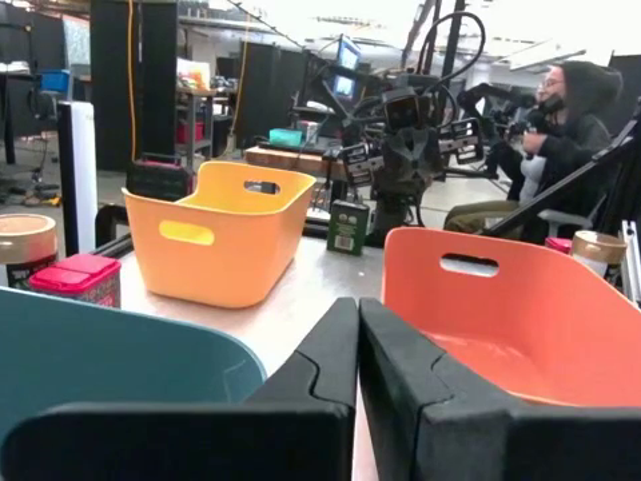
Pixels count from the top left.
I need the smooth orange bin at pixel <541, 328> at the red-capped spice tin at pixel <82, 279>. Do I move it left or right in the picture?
Left.

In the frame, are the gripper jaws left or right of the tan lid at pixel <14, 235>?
Right.

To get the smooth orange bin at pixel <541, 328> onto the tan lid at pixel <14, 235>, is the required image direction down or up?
Up.

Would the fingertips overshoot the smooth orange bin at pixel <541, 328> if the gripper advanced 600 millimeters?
Yes.

